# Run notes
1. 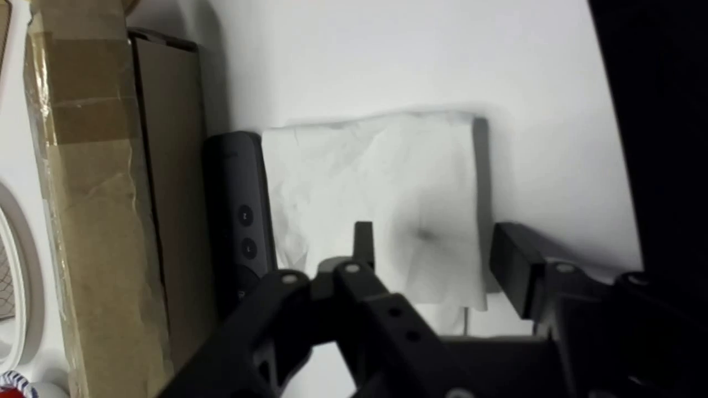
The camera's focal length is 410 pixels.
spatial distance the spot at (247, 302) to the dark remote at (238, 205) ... 14 cm.
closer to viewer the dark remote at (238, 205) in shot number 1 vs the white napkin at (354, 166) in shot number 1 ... The white napkin.
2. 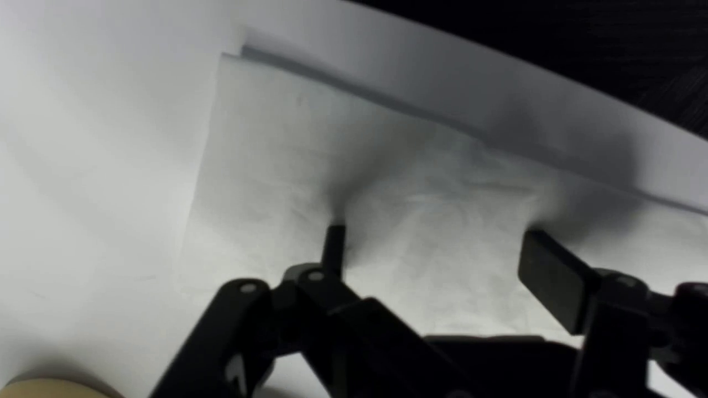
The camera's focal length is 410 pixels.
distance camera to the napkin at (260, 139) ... 15 cm.
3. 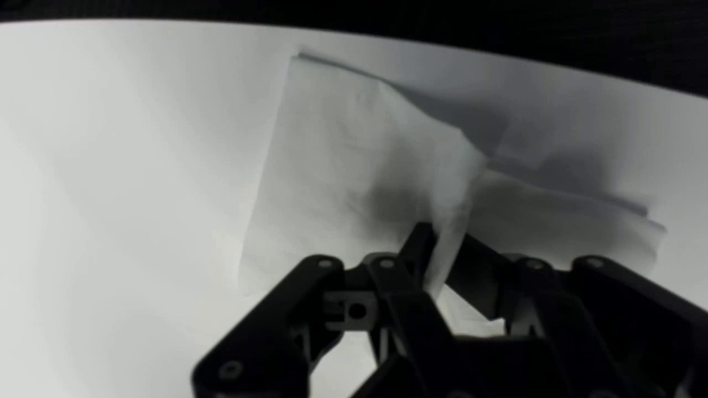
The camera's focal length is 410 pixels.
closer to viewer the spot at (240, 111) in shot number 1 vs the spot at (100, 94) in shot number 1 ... The spot at (100, 94) in shot number 1.
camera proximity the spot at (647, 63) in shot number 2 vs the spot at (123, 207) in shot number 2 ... The spot at (647, 63) in shot number 2.
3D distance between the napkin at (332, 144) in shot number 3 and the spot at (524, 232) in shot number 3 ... 8 cm.
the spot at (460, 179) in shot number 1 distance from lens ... 18 cm.
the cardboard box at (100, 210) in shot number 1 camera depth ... 20 cm.
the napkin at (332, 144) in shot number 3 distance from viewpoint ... 16 cm.
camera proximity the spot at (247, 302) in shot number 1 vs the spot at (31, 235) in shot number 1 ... The spot at (247, 302) in shot number 1.
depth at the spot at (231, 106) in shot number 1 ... 25 cm.
